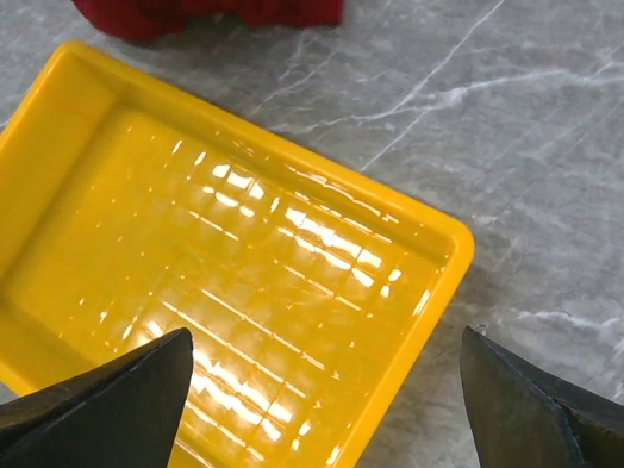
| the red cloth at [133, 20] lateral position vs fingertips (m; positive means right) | -0.180 |
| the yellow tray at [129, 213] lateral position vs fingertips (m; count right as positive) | -0.180 |
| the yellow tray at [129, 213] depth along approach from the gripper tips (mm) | 223 |
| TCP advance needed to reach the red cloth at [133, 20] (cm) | 35.8 |
